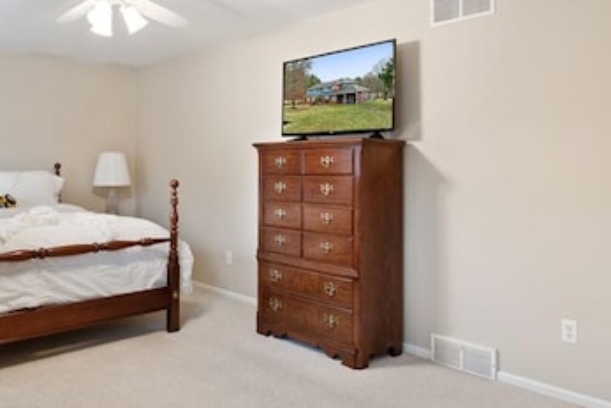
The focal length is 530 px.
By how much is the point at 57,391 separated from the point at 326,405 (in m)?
1.42

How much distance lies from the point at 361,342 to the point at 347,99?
63.2 inches

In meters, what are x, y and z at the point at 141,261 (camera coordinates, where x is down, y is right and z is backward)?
(0.40, -1.16, -3.66)

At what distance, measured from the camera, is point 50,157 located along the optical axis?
5306 millimetres

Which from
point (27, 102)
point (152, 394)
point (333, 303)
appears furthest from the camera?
point (27, 102)

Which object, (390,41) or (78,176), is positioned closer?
(390,41)

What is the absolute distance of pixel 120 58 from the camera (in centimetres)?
541

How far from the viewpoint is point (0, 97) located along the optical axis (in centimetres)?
489

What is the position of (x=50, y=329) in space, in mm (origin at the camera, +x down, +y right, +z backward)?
(773, -1576, -3154)

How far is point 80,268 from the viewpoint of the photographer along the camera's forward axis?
10.9 ft

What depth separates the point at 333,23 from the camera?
3968 millimetres

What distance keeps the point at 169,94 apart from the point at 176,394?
3520mm

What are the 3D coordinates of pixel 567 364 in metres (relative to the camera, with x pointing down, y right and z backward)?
(0.83, 1.34, -3.04)

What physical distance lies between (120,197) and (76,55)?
1677mm

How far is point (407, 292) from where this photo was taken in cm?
366

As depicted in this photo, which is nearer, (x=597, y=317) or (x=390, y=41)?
(x=597, y=317)

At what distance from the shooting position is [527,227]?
3149 millimetres

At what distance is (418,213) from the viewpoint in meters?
3.59

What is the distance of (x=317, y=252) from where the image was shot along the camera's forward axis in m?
3.54

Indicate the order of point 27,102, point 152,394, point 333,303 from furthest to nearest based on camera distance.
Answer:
point 27,102 > point 333,303 > point 152,394

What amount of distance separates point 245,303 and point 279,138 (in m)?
1.50

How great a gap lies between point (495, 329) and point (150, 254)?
2.26 metres

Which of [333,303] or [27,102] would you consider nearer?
[333,303]
